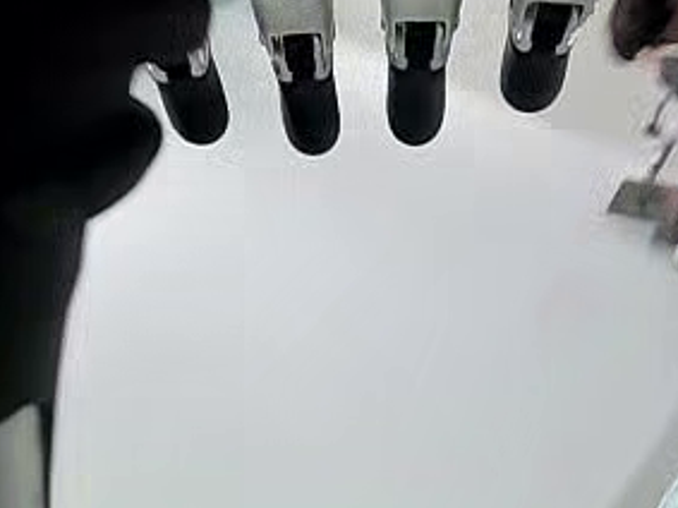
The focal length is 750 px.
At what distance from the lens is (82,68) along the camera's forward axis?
54 mm

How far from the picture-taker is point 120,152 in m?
0.058

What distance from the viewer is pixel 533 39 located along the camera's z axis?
0.536 ft

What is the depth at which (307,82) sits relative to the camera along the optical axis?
0.170 meters

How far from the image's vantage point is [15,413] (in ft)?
0.200

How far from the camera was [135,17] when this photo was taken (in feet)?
0.187

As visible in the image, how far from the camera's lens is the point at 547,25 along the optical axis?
157 mm
